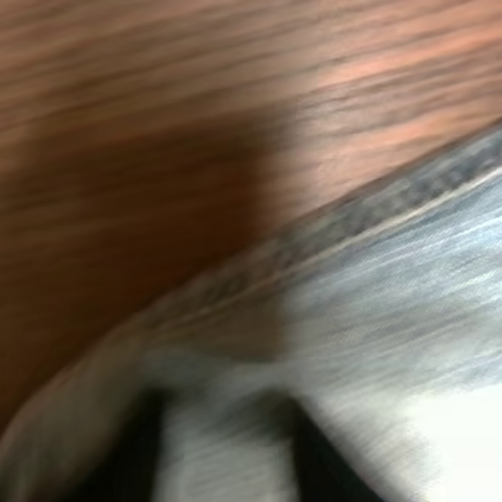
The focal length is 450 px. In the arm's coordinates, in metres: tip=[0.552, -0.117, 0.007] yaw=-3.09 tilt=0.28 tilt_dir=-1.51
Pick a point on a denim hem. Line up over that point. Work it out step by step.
Denim hem: at (396, 201)
Going straight down, the gripper lands at: (227, 389)
Error right in the image ≈ 0.037 m
Error up in the image ≈ 0.043 m
Image right, in the arm's axes = (cos(yaw), sin(yaw)) = (cos(-3.09), sin(-3.09)) = (-0.999, -0.052)
Image up, in the arm's axes = (-sin(yaw), cos(yaw)) = (0.052, -0.999)
Move = error right × image right + error up × image up = 0.037 × (-0.999, -0.052) + 0.043 × (0.052, -0.999) = (-0.035, -0.045) m
Goal = tip + move = (0.552, -0.117) + (-0.035, -0.045) = (0.517, -0.162) m
Length of the move = √((-0.035)² + (-0.045)²) = 0.057 m
Lined up before moving (within 0.02 m)? 0.057 ≥ 0.02, so no
